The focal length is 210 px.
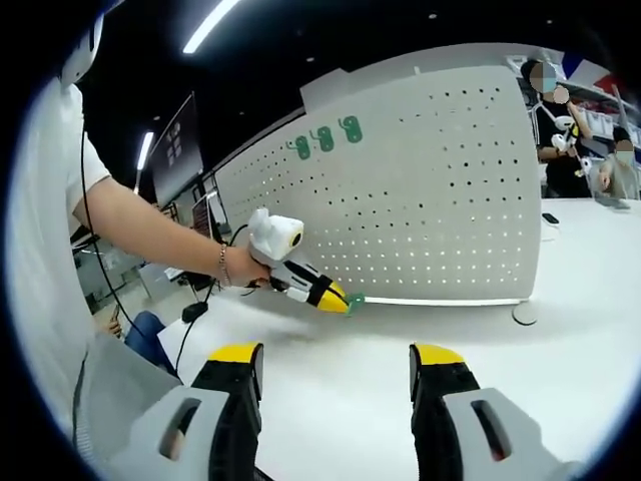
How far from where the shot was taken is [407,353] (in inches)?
10.29

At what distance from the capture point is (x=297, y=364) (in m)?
0.295

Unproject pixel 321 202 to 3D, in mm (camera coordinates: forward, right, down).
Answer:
(381, -21, -80)

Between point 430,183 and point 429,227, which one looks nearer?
point 430,183

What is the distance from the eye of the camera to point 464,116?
0.204m

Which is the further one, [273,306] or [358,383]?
[273,306]

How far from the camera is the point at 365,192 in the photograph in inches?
12.99

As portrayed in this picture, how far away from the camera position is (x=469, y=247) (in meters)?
0.273

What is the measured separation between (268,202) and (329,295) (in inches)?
10.17

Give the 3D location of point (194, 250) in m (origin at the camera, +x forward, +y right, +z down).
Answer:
(0.278, -0.214, 0.005)

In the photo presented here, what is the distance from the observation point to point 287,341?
35.5 cm

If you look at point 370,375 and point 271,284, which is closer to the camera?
point 370,375

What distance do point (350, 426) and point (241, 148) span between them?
5.071 metres

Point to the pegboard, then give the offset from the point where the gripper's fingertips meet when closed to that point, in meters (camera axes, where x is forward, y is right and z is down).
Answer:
(421, 190), offset (0.155, 0.117, -0.136)

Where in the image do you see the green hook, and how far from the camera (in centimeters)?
(353, 302), 31.8 centimeters

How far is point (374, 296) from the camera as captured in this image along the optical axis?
403 mm

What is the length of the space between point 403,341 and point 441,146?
287 millimetres

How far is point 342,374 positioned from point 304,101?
10.863ft

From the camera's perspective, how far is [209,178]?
4.900 m
